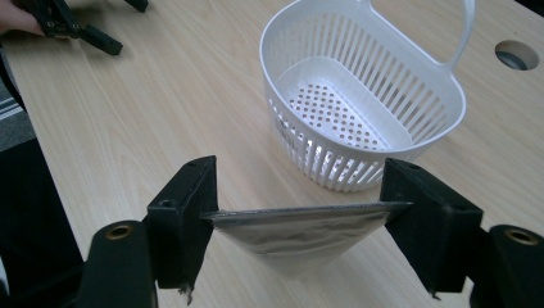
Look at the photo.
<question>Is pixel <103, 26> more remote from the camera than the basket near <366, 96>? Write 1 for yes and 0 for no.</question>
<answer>1</answer>
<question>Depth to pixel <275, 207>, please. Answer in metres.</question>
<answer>Close to 0.263 metres.</answer>
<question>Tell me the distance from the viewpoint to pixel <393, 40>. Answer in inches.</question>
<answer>It's roughly 8.8 inches from the lens.</answer>
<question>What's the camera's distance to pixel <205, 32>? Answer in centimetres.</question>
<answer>I'd say 36.5 centimetres.</answer>
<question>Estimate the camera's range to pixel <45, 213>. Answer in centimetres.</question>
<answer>34.0 centimetres or so.</answer>
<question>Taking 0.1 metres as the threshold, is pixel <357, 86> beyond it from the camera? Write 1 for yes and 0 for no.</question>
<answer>1</answer>
